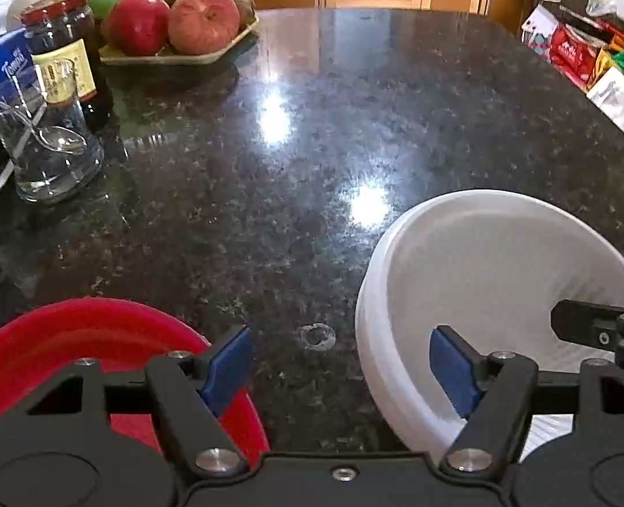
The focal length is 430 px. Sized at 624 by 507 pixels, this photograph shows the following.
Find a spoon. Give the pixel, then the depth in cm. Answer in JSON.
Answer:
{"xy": [49, 146], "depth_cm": 27.5}

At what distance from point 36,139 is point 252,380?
0.790 ft

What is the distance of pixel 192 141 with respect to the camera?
12.96 inches

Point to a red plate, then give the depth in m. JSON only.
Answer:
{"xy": [54, 336], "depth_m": 0.190}

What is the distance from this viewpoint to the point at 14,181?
30.5cm

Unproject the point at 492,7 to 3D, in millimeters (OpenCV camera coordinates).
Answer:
(1139, -1583, 2250)

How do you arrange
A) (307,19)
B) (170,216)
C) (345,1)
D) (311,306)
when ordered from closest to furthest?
1. (311,306)
2. (170,216)
3. (307,19)
4. (345,1)

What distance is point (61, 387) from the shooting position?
8.2cm

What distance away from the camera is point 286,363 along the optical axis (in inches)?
7.93

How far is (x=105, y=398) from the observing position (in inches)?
3.27

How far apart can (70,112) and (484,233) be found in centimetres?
29.6

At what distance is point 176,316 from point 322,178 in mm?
138

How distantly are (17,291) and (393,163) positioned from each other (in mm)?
278

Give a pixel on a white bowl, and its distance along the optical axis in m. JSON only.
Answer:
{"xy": [490, 262], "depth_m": 0.161}

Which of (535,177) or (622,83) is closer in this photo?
(535,177)

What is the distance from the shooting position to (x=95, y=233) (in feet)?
0.864

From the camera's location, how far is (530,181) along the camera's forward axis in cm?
29.0

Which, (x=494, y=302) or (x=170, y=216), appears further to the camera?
(x=170, y=216)

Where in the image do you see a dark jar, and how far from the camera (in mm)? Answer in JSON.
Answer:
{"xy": [66, 50], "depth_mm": 286}

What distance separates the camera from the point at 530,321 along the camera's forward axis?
168 mm

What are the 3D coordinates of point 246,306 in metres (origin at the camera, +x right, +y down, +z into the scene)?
(-0.035, 0.028, 0.224)
